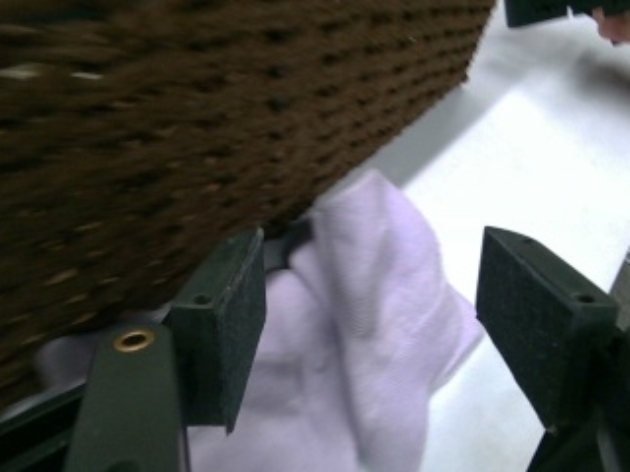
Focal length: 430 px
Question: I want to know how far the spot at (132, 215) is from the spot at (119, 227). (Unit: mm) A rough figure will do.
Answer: 5

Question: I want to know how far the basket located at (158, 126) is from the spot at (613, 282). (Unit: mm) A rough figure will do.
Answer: 220

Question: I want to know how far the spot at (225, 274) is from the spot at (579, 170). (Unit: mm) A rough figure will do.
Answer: 255

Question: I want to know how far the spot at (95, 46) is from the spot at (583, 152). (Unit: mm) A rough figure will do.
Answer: 284

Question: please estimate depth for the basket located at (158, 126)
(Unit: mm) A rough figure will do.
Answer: 109

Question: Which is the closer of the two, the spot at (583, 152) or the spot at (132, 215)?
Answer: spot at (132, 215)

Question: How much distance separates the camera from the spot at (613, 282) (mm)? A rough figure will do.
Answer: 208

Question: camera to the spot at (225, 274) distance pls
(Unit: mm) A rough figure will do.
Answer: 83

